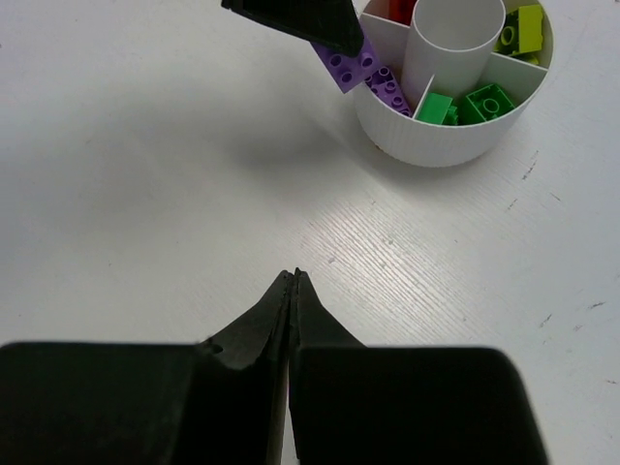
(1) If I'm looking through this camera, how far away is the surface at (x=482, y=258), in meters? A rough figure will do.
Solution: Looks like 0.33 meters.
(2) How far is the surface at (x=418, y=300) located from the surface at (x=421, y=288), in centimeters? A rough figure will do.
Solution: 1 centimeter
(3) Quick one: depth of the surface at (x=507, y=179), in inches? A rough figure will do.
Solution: Approximately 14 inches.
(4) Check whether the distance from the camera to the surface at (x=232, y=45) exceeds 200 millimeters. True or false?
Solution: true
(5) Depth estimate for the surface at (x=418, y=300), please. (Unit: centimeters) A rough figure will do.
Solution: About 33 centimeters from the camera.
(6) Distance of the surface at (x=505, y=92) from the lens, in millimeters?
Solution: Roughly 294 millimeters.
